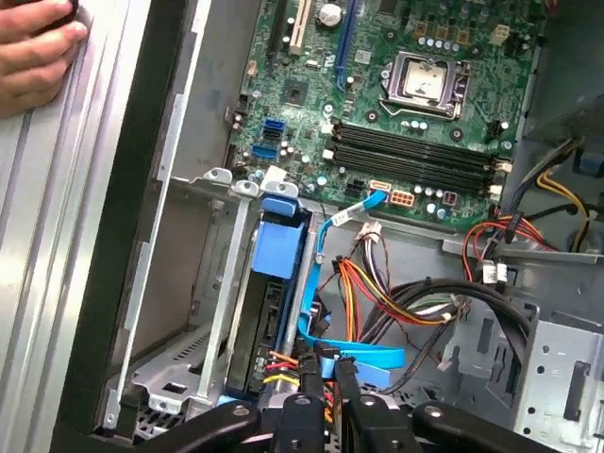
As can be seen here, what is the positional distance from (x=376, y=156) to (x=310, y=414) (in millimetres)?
270

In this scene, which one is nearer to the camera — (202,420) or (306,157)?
(202,420)

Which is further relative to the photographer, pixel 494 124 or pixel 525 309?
pixel 494 124

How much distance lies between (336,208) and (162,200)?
7.20 inches

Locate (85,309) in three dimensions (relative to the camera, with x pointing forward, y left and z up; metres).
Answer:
(0.195, 0.114, -0.041)

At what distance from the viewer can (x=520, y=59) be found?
0.338 m

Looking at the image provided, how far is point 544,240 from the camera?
0.336 metres

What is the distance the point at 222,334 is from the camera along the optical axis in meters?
0.203

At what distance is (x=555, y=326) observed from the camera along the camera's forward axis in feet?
0.623

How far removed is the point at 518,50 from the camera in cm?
33.8

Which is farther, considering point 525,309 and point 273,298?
point 525,309

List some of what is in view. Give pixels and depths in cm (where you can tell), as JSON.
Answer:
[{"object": "blue data cable", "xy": [363, 359]}, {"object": "disk", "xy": [262, 330], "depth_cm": 20.4}]

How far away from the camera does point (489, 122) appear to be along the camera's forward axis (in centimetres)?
33.8

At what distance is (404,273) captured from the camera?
350 millimetres

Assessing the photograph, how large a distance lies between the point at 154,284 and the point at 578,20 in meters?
0.409

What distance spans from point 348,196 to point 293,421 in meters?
0.259

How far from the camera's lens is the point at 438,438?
0.103m

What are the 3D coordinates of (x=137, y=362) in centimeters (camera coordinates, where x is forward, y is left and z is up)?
(23.5, 10.4, -8.4)
